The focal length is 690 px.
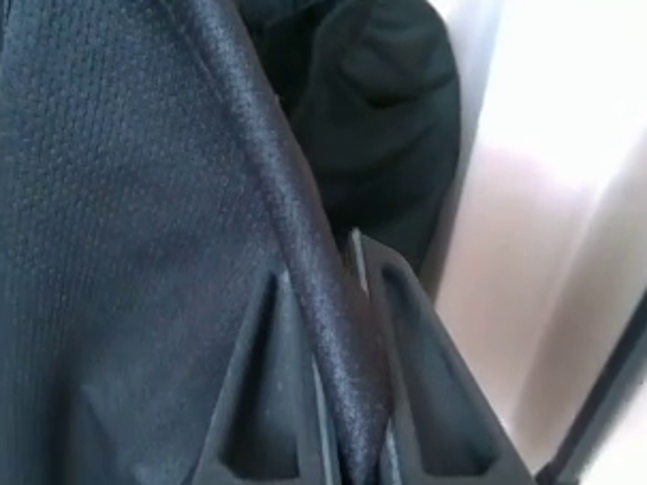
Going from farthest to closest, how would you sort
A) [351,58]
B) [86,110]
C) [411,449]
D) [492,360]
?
1. [492,360]
2. [351,58]
3. [86,110]
4. [411,449]

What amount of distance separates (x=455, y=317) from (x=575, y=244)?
14.5cm

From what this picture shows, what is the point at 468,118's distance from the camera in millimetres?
569

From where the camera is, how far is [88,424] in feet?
0.513

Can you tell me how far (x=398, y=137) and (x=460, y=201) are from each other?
0.109 m

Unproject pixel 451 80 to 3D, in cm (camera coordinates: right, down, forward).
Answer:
(9.3, -11.8, 52.2)

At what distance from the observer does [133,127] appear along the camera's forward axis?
0.123 meters

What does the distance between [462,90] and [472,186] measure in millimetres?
83

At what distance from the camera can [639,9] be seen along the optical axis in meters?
0.475

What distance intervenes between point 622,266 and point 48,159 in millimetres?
543

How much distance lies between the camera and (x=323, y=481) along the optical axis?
0.081m

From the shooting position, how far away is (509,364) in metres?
0.726

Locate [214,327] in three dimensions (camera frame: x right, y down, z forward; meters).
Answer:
(-0.022, 0.017, 0.136)

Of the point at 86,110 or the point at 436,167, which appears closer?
the point at 86,110

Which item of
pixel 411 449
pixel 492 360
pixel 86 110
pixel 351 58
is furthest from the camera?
pixel 492 360

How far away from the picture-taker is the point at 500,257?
64.0 centimetres

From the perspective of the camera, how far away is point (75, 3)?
0.113 meters

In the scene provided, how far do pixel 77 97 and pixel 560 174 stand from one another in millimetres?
505

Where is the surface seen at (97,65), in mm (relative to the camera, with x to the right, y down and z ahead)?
(-39, -30, 118)

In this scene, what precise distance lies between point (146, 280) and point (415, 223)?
46.1 centimetres

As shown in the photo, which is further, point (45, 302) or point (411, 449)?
point (45, 302)

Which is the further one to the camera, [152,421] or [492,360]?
[492,360]

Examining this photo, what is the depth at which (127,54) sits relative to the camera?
0.117 metres
